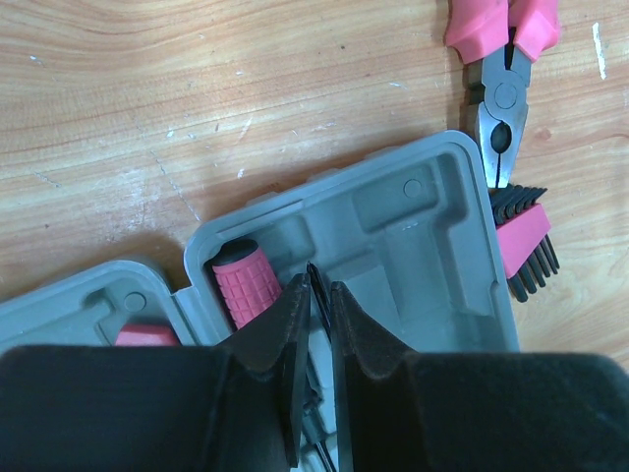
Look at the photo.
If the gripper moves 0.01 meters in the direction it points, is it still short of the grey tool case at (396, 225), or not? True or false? true
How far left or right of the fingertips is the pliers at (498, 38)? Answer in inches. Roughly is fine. right: 3 inches
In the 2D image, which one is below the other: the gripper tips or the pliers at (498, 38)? the gripper tips
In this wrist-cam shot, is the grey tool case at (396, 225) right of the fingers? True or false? true
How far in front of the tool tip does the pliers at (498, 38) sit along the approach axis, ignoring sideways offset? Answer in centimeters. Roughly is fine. 8 centimeters
